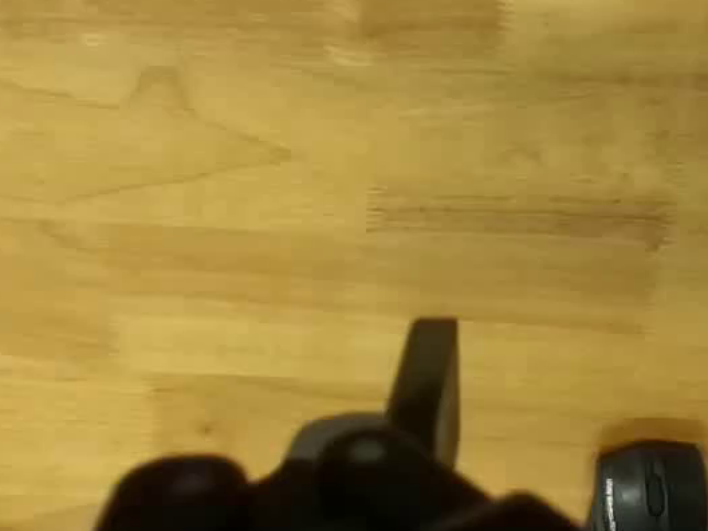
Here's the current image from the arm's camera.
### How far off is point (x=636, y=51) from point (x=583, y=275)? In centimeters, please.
10.6 centimetres

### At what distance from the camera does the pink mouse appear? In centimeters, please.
No pink mouse in view, so I can't say.

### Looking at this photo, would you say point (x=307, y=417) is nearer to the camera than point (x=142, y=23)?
no

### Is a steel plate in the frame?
no

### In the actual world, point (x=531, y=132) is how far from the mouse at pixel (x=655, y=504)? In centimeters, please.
19.4 centimetres

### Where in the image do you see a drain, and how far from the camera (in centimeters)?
This image doesn't seem to have a drain in it.

